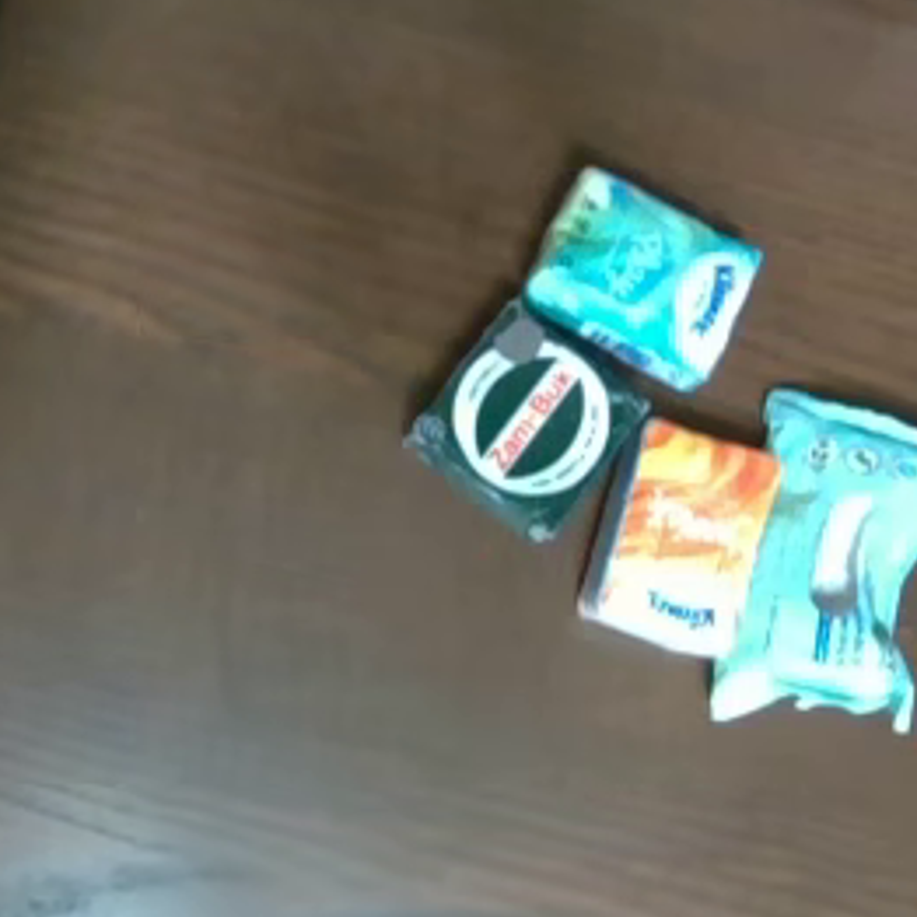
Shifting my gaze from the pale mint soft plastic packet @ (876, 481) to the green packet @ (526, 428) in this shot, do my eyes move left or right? left
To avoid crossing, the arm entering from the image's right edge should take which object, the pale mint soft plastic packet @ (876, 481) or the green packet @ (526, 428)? the pale mint soft plastic packet
